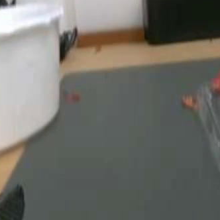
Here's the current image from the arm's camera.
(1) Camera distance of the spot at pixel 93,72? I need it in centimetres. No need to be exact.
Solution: The spot at pixel 93,72 has a depth from the camera of 56cm.
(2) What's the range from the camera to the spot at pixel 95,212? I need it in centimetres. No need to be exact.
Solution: Relative to the camera, the spot at pixel 95,212 sits at a depth of 23cm.
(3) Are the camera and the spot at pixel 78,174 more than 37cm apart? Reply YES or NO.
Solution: NO
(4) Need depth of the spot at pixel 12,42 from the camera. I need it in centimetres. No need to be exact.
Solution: The z-distance from the camera to the spot at pixel 12,42 is 30cm.
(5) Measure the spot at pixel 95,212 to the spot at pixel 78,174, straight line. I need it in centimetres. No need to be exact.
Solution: Straight-line distance, the spot at pixel 95,212 to the spot at pixel 78,174: 5cm.
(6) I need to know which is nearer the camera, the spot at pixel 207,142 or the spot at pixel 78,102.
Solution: Between the spot at pixel 207,142 and the spot at pixel 78,102, the one closer to the camera is the spot at pixel 207,142.
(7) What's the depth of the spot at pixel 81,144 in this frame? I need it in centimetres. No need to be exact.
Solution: The camera's distance to the spot at pixel 81,144 comes out to 33cm.
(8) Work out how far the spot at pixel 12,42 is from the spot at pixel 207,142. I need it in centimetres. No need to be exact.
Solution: The Euclidean distance from the spot at pixel 12,42 to the spot at pixel 207,142 measures 19cm.
